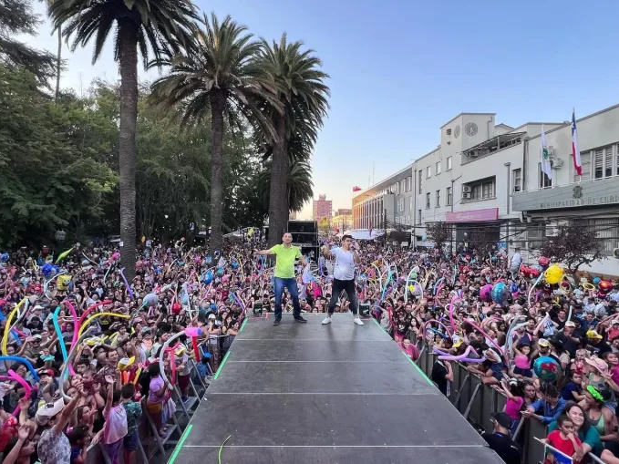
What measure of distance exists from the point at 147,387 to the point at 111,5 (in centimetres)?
1553

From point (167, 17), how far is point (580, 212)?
2426 centimetres

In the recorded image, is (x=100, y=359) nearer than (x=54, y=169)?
Yes

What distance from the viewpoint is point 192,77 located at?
19.2m

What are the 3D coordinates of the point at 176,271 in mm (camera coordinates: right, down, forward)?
(-6446, 1901, 19298)

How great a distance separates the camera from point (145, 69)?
18.0 meters

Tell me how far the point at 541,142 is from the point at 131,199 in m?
26.1

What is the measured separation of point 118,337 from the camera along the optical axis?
7416 mm

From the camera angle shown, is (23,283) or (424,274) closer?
(23,283)

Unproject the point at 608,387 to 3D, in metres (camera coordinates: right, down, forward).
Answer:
(4.23, 2.21, 5.75)

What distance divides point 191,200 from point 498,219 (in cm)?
2706

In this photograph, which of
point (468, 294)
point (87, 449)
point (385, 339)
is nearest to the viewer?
point (87, 449)

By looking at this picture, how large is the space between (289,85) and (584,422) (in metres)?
21.2

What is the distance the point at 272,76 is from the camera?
20924 mm

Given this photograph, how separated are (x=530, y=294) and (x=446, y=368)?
645 centimetres

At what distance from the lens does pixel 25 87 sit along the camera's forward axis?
73.9 feet

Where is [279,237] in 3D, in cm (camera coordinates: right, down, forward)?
(-181, 33, 2410)

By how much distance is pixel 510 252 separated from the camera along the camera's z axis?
3039 cm

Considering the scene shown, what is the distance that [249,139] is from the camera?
42.0 meters

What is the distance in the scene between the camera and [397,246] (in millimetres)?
45396

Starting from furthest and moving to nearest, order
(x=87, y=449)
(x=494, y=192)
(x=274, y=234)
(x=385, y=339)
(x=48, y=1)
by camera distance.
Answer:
(x=494, y=192), (x=274, y=234), (x=48, y=1), (x=385, y=339), (x=87, y=449)

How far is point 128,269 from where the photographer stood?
1679 cm
